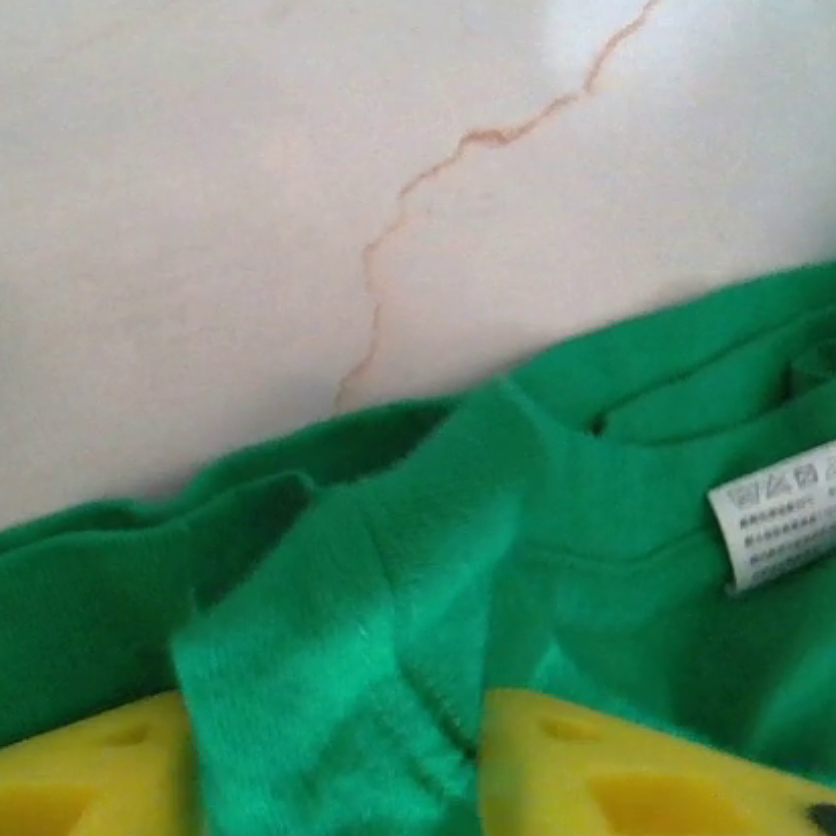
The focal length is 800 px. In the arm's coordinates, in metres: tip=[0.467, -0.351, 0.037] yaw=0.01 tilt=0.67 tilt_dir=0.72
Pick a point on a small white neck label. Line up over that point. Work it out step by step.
Small white neck label: pixel (814, 503)
Spot straight below the gripper: (344, 729)
Error right in the picture ≈ 0.085 m
Error up in the picture ≈ 0.020 m
Picture right, in the arm's axes = (cos(yaw), sin(yaw)) = (cos(0.01), sin(0.01)) = (1.000, 0.010)
Picture up, in the arm's axes = (-sin(yaw), cos(yaw)) = (-0.010, 1.000)
Move = error right × picture right + error up × picture up = 0.085 × (1.000, 0.010) + 0.020 × (-0.010, 1.000) = (0.085, 0.021) m
Goal = tip + move = (0.467, -0.351) + (0.085, 0.021) = (0.552, -0.330) m
Length of the move = √(0.085² + 0.021²) = 0.088 m
Already lined up (within 0.02 m)? 0.088 ≥ 0.02, so no
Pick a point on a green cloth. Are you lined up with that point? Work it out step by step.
Green cloth: pixel (377, 566)
Spot straight below the gripper: (344, 729)
Error right in the picture ≈ -0.005 m (as if seen from straight overhead; perspective puts the point's pixel right of the landing spot)
Error up in the picture ≈ 0.022 m
Picture right, in the arm's axes = (cos(yaw), sin(yaw)) = (cos(0.01), sin(0.01)) = (1.000, 0.010)
Picture up, in the arm's axes = (-sin(yaw), cos(yaw)) = (-0.010, 1.000)
Move = error right × picture right + error up × picture up = -0.005 × (1.000, 0.010) + 0.022 × (-0.010, 1.000) = (-0.005, 0.022) m
Goal = tip + move = (0.467, -0.351) + (-0.005, 0.022) = (0.462, -0.329) m
Length of the move = √((-0.005)² + 0.022²) = 0.023 m
Lined up (within 0.02 m)? 0.023 ≥ 0.02, so no
